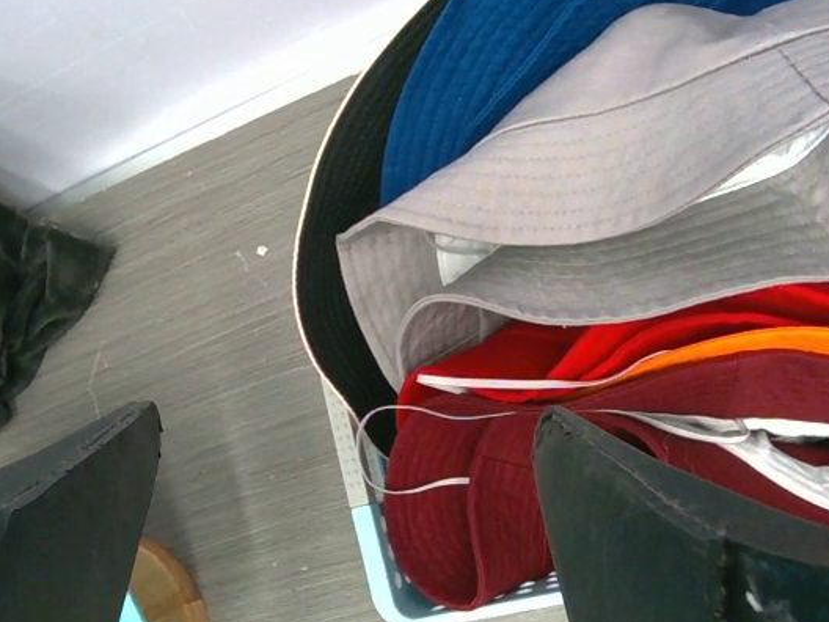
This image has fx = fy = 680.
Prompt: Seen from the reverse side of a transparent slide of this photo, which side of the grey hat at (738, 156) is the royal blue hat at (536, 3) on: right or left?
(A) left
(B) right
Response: B

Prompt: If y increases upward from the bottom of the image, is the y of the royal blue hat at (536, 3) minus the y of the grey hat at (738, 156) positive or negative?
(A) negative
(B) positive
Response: B

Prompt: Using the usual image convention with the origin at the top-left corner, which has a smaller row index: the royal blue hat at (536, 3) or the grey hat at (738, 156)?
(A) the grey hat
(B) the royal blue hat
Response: B

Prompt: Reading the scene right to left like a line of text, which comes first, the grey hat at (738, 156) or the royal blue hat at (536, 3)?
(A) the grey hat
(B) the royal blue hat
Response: A

